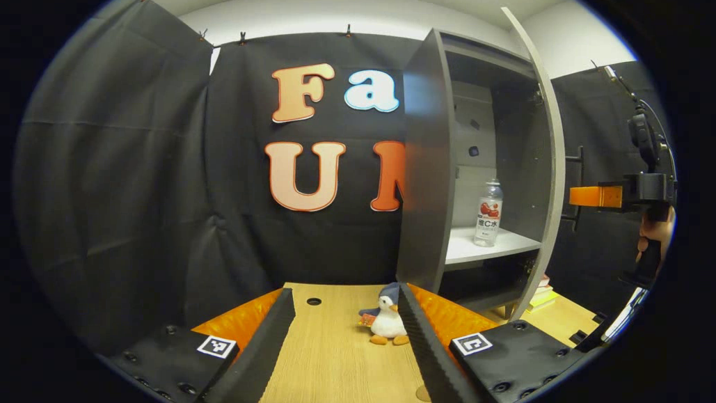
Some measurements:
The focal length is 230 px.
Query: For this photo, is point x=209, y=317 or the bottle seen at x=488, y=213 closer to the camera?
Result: The bottle seen at x=488, y=213.
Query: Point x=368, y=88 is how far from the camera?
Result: Approx. 86.0 cm.
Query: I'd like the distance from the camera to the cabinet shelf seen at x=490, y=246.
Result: Approx. 51.4 cm.
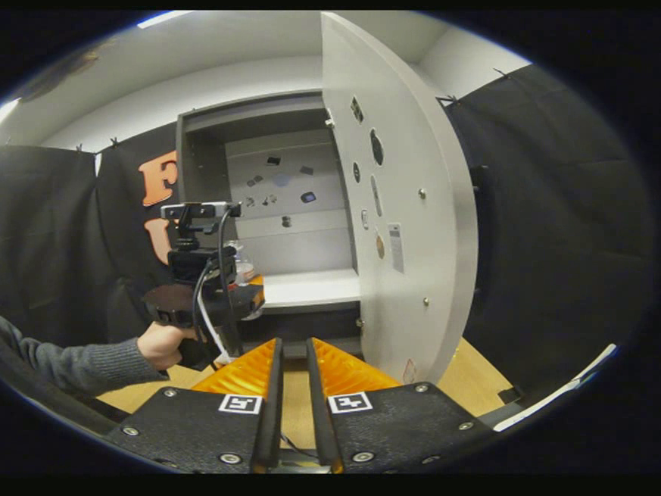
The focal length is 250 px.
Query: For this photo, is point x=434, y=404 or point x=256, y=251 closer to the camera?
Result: Point x=434, y=404.
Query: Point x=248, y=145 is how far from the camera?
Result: Approx. 87.3 cm.
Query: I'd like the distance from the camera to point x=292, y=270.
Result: Approx. 101.3 cm.
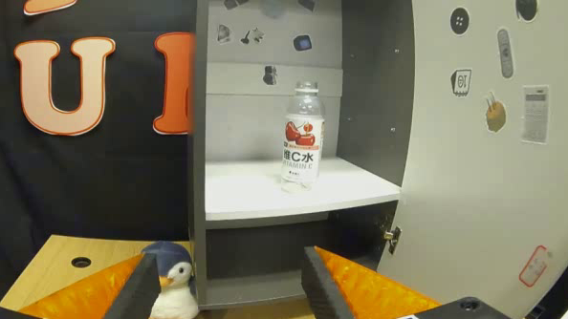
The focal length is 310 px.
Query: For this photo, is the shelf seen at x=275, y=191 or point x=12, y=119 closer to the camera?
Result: The shelf seen at x=275, y=191.
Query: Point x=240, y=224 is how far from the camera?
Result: Approx. 71.9 cm.
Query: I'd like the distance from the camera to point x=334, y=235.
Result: Approx. 70.7 cm.
